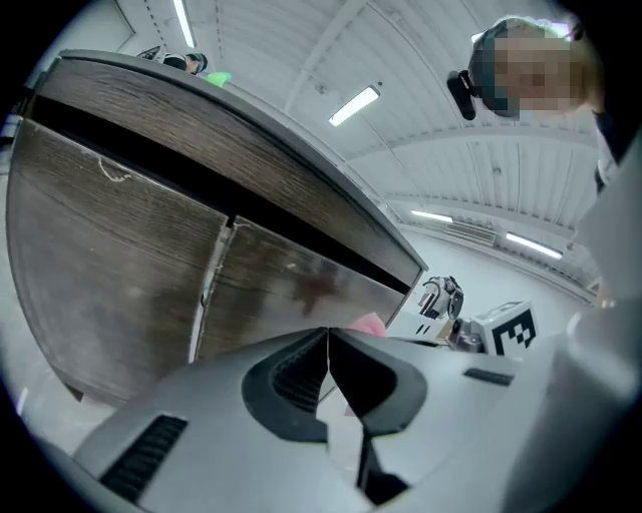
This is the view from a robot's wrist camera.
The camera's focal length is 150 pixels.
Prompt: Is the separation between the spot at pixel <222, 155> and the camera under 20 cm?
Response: Yes.

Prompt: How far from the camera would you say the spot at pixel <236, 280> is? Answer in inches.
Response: Approximately 5.7 in.

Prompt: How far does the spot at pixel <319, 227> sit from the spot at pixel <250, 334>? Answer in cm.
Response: Approximately 16.4 cm.

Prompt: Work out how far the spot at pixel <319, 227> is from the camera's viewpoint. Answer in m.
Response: Approximately 0.163 m.

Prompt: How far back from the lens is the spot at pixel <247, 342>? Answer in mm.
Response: Approximately 179 mm.

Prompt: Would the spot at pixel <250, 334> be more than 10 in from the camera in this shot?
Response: No.

